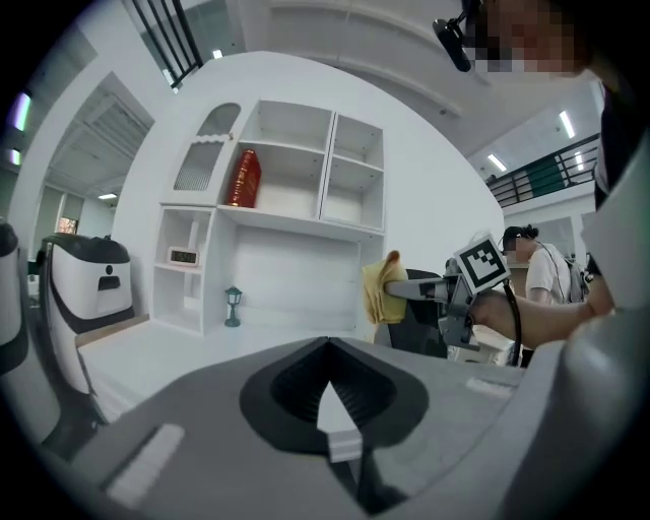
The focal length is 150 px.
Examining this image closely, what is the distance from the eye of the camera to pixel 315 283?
817mm

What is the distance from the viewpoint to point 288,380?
6.3cm

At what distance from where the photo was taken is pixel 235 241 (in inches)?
28.88

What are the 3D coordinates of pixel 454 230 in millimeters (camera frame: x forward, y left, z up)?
(997, -1012, 241)

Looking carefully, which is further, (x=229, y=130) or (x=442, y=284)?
(x=229, y=130)

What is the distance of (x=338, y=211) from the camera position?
85.5 cm

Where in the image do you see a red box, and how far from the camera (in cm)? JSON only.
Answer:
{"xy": [245, 178], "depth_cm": 54.2}

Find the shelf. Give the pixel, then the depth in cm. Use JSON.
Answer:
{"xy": [296, 222], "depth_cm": 62.1}

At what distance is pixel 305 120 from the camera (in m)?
0.668

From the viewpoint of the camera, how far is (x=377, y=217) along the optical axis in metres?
0.678

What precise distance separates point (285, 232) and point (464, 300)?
30.85 inches

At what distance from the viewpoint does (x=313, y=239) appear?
828 mm

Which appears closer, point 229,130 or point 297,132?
point 229,130

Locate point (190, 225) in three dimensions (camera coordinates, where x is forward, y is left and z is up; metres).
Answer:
(0.634, 0.708, 0.180)

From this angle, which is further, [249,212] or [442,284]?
[249,212]

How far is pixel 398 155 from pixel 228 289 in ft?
4.470

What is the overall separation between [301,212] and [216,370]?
0.815m

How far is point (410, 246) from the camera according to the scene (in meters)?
0.907

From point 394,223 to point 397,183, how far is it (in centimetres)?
29.7
